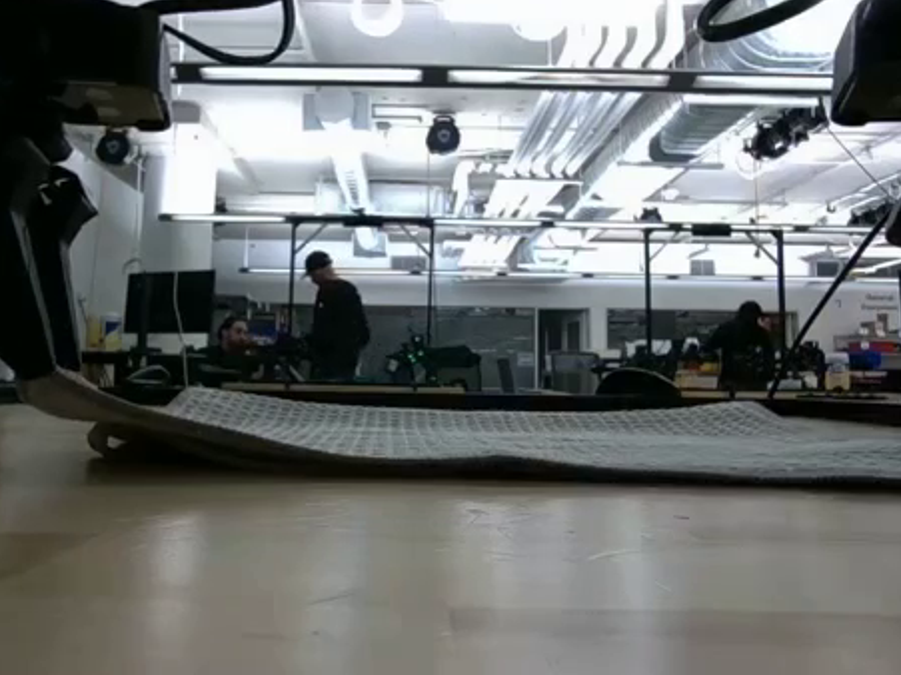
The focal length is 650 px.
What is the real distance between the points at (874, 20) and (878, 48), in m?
0.010
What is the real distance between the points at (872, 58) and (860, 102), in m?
0.030
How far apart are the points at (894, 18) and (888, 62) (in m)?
0.015
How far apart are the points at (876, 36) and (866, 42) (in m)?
0.003
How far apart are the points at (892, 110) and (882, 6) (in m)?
0.053
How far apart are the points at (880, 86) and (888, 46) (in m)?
0.021
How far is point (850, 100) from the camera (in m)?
0.265
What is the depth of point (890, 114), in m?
0.270
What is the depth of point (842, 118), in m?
0.276
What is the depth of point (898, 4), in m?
0.229
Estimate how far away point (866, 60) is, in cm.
24.1
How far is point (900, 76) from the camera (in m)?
0.246
